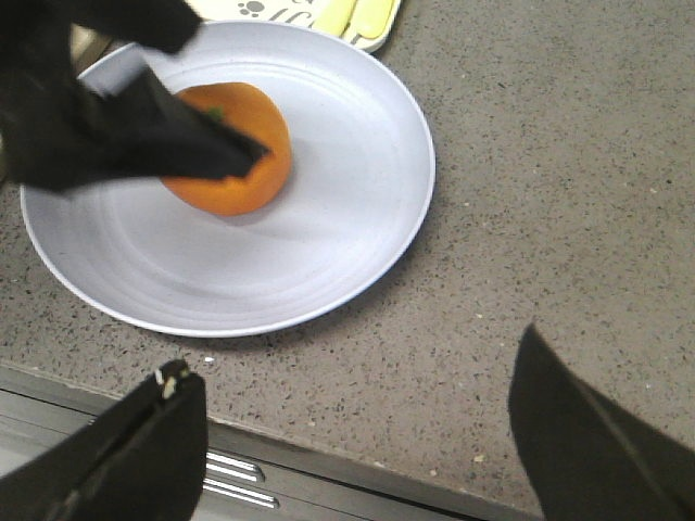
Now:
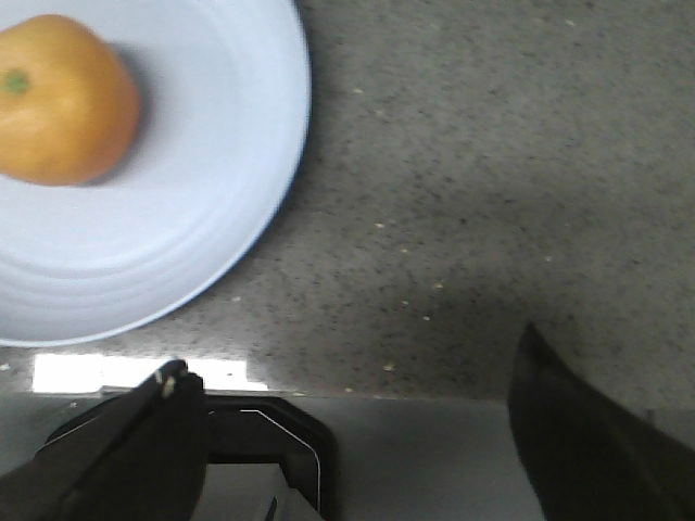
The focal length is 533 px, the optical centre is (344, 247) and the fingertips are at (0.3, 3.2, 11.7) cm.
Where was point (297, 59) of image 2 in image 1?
[425, 161]
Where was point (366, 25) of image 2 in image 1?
[478, 161]
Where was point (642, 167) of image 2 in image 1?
out of view
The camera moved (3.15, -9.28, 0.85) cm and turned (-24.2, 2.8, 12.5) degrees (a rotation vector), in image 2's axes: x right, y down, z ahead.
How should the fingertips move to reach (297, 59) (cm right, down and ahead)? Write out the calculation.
In image 1: (425, 161)
Lens distortion: small
Without the rotation = (425, 161) rotated by (24.2, -2.8, -12.5) degrees = (359, -118)
Parallax in y = -118 - 59 = -177 px
Pixels from centre = -118 - 247 = -365 px
Depth = (focal length * move down - pixels from centre * move ahead) / parallax = (533 * (-9.28) - (-365) * 0.85) / (-177) = (-4946.24 - (-310.25)) / (-177) = -4635.99 / (-177) = 26.2 cm
Right of the camera = (x - centre x) * depth / focal length = (297 - 344) * 26.2 / 533 = -2.3 cm
Down from the camera = (y - centre y) * depth / focal length = (59 - 247) * 26.2 / 533 = -9.2 cm
Offset = (right, down, depth) - fingertips = (-2.3, -9.2, 26.2) - (0.3, 3.2, 11.7) = (-2.6, -12.4, 14.5) cm
Between the fingers? no
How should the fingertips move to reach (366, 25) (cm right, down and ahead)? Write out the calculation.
In image 1: (478, 161)
Lens distortion: small
Without the rotation = (478, 161) rotated by (24.2, -2.8, -12.5) degrees = (420, -131)
Parallax in y = -131 - 25 = -156 px
Pixels from centre = -131 - 247 = -378 px
Depth = (focal length * move down - pixels from centre * move ahead) / parallax = (533 * (-9.28) - (-378) * 0.85) / (-156) = (-4946.24 - (-321.3)) / (-156) = -4624.94 / (-156) = 29.6 cm
Right of the camera = (x - centre x) * depth / focal length = (366 - 344) * 29.6 / 533 = 1.2 cm
Down from the camera = (y - centre y) * depth / focal length = (25 - 247) * 29.6 / 533 = -12.3 cm
Offset = (right, down, depth) - fingertips = (1.2, -12.3, 29.6) - (0.3, 3.2, 11.7) = (0.9, -15.5, 17.9) cm
Between the fingers? no
